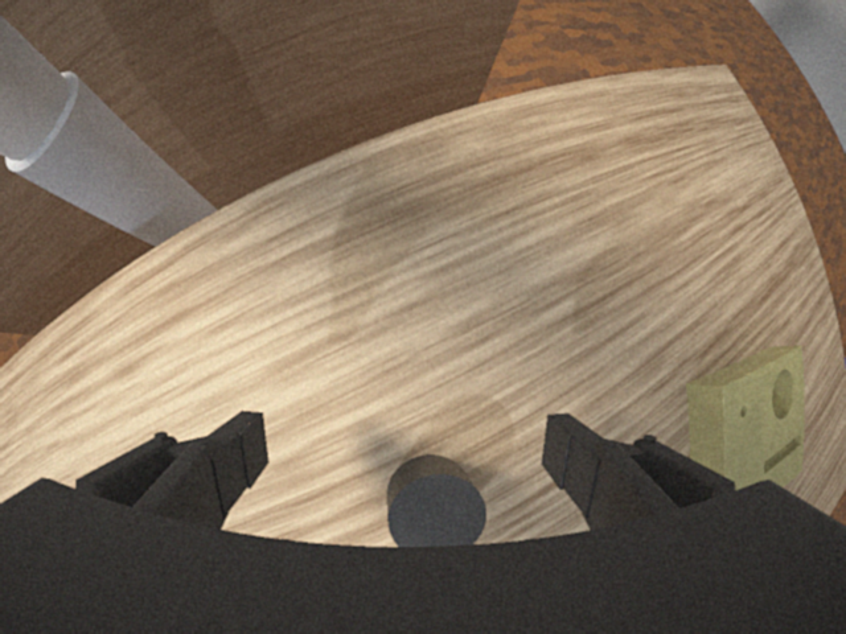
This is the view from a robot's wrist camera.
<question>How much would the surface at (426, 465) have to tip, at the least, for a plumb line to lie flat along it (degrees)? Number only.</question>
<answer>0</answer>
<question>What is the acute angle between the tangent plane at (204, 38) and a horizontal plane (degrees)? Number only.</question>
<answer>90</answer>
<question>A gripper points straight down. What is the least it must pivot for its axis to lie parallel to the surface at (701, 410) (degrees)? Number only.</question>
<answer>0</answer>
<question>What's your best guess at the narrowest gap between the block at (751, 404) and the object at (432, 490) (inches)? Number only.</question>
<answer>6</answer>
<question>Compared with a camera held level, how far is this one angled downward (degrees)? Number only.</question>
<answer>82</answer>
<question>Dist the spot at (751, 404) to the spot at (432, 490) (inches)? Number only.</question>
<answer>8</answer>
